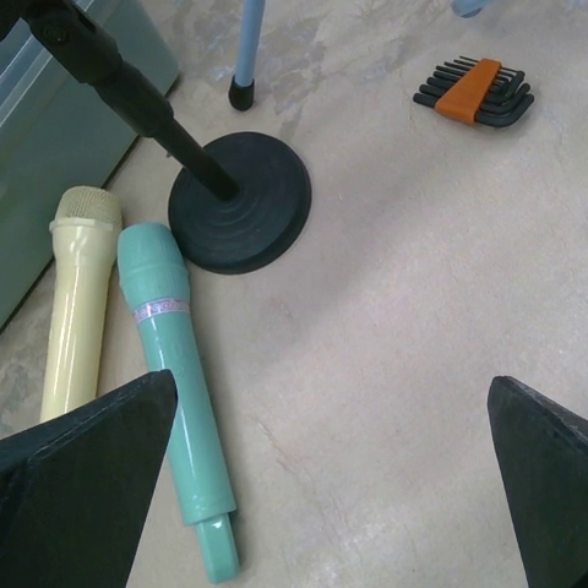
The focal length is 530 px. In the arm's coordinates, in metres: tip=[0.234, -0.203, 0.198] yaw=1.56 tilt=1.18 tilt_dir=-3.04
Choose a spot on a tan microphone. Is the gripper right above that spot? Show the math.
Tan microphone: pixel (88, 219)
Where the gripper would land: (426, 434)
Gap right in the image: about -0.228 m
Gap up in the image: about 0.147 m
Image right, in the arm's axes = (cos(yaw), sin(yaw)) = (cos(1.56), sin(1.56)) = (0.011, 1.000)
Image up, in the arm's axes = (-sin(yaw), cos(yaw)) = (-1.000, 0.011)
Move = gap right * image right + gap up * image up = -0.228 * (0.011, 1.000) + 0.147 * (-1.000, 0.011) = (-0.150, -0.226) m
Target = tip + move = (0.234, -0.203) + (-0.150, -0.226) = (0.084, -0.429) m
Distance to move = sqrt((-0.150)^2 + (-0.226)^2) = 0.271 m
Lined up (within 0.02 m)? 0.271 >= 0.02, so no
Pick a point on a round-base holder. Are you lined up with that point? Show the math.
Round-base holder: pixel (233, 233)
Where the gripper would land: (426, 434)
Gap right in the image: about -0.126 m
Gap up in the image: about 0.137 m
Image right, in the arm's axes = (cos(yaw), sin(yaw)) = (cos(1.56), sin(1.56)) = (0.011, 1.000)
Image up, in the arm's axes = (-sin(yaw), cos(yaw)) = (-1.000, 0.011)
Move = gap right * image right + gap up * image up = -0.126 * (0.011, 1.000) + 0.137 * (-1.000, 0.011) = (-0.138, -0.124) m
Target = tip + move = (0.234, -0.203) + (-0.138, -0.124) = (0.096, -0.327) m
Distance to move = sqrt((-0.138)^2 + (-0.124)^2) = 0.186 m
Lined up (within 0.02 m)? 0.186 >= 0.02, so no
